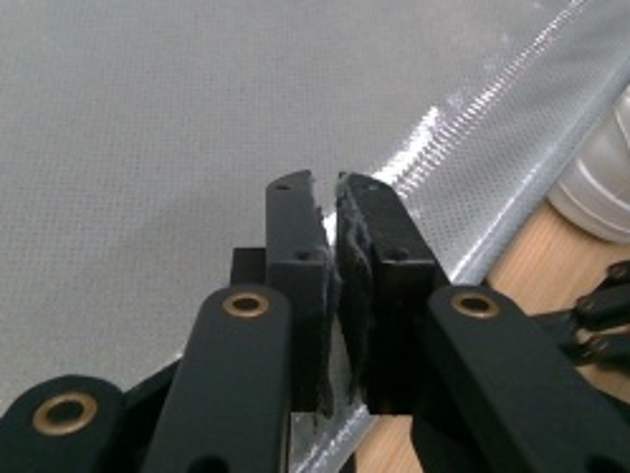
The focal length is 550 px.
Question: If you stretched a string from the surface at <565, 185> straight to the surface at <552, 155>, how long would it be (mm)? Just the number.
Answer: 253

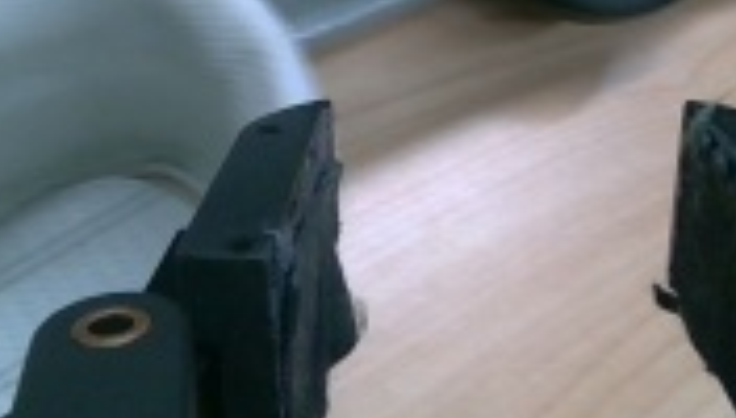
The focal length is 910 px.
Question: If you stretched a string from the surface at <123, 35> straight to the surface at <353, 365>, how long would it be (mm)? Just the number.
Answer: 93

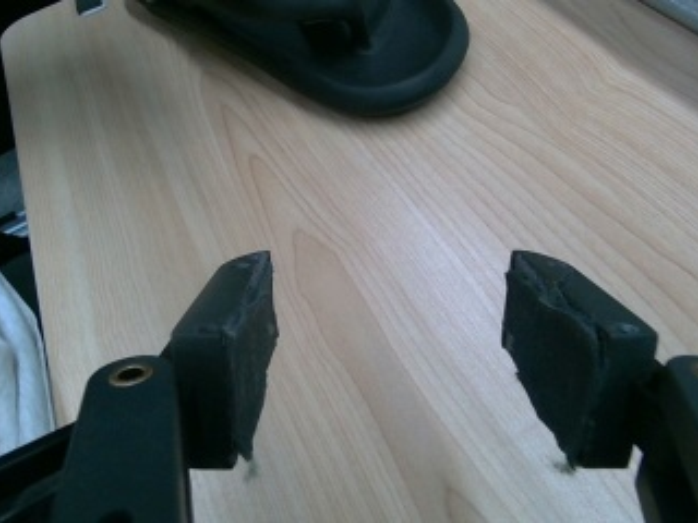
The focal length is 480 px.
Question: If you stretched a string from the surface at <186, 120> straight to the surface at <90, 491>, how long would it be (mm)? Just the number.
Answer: 266

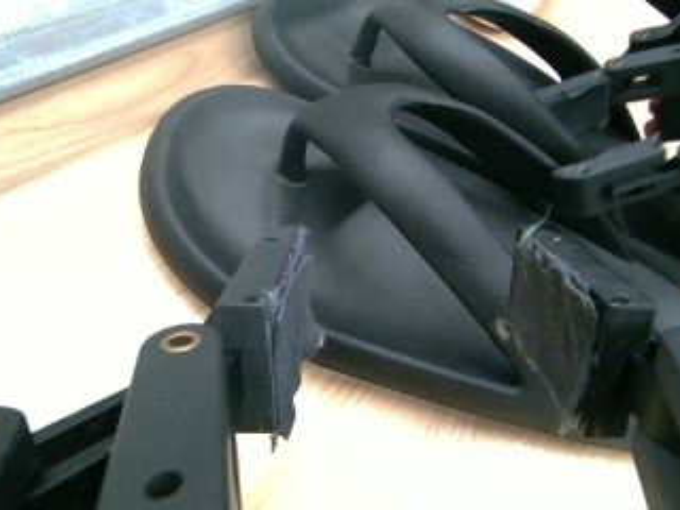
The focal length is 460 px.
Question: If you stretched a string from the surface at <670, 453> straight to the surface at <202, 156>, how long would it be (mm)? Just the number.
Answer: 178

